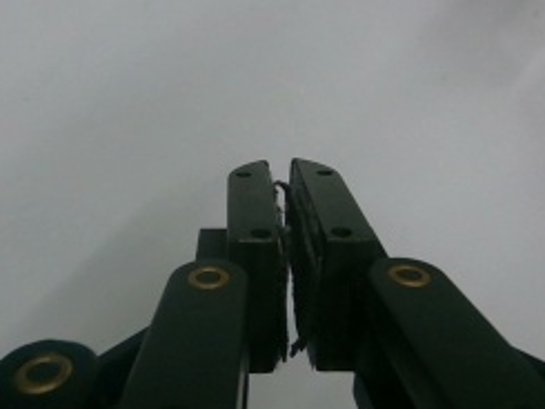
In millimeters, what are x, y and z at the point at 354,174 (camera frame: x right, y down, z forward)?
(28, -10, 169)

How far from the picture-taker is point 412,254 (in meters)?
0.165

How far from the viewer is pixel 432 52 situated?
0.621ft

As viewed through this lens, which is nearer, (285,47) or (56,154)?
(56,154)

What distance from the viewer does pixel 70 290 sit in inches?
5.66

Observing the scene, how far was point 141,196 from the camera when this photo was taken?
15.5cm

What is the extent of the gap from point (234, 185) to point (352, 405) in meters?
0.085

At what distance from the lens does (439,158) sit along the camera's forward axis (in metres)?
0.177

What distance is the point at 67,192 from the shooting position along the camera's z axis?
152 mm

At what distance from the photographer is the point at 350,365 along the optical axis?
85mm

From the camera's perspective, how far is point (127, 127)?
161mm

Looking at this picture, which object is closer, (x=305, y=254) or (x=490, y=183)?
(x=305, y=254)

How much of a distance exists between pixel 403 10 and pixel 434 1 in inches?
0.57

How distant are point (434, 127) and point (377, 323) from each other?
4.95 inches

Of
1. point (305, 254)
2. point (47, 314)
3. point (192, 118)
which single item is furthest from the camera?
point (192, 118)

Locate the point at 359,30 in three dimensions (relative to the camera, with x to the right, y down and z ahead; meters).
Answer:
(0.033, -0.067, 0.187)

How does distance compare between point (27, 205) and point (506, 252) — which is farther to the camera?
point (506, 252)

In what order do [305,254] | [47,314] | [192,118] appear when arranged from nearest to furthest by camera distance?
1. [305,254]
2. [47,314]
3. [192,118]

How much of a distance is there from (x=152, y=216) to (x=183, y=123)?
34 millimetres

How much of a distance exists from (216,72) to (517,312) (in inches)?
5.17

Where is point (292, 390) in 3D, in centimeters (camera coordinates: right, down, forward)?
(0.6, 5.6, 14.6)

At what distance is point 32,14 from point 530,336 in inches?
8.04

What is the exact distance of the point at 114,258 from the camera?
0.148m
